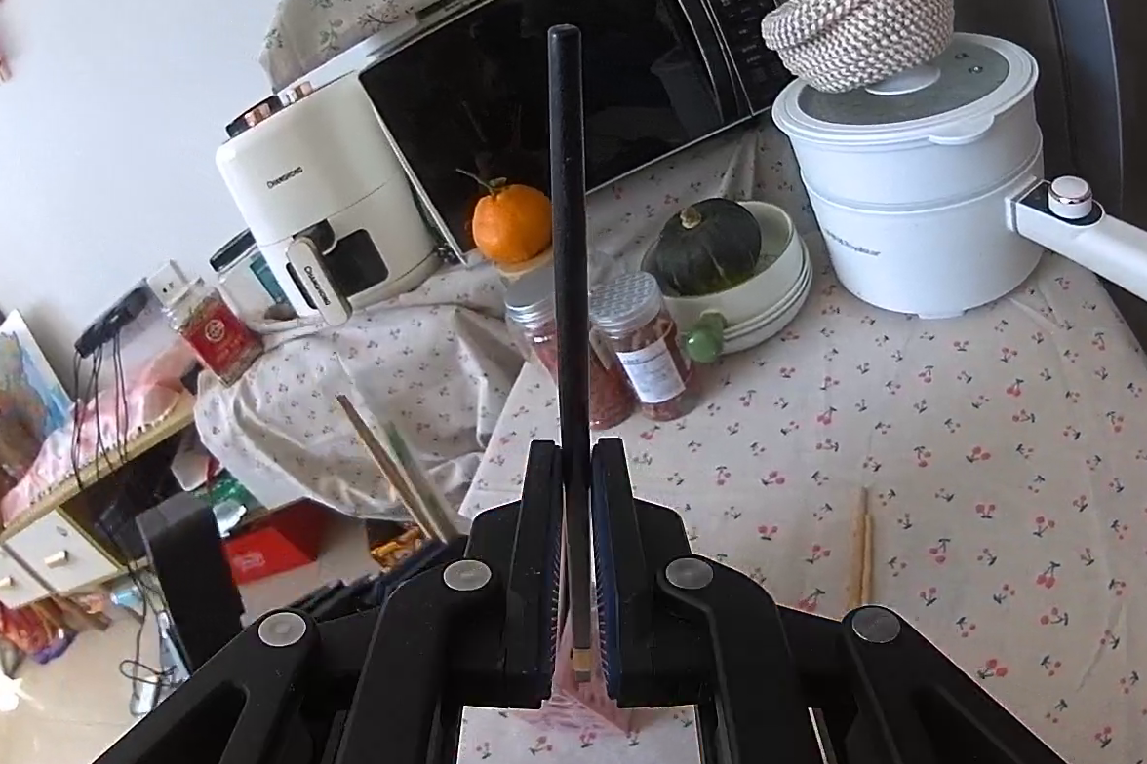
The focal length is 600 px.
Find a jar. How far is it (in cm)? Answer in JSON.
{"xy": [632, 316], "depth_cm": 44.9}
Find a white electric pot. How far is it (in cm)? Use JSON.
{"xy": [935, 210], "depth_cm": 37.3}
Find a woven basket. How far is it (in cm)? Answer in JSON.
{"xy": [881, 17], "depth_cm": 35.1}
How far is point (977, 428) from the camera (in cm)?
34.7
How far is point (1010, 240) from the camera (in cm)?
37.2
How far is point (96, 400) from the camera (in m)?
0.854
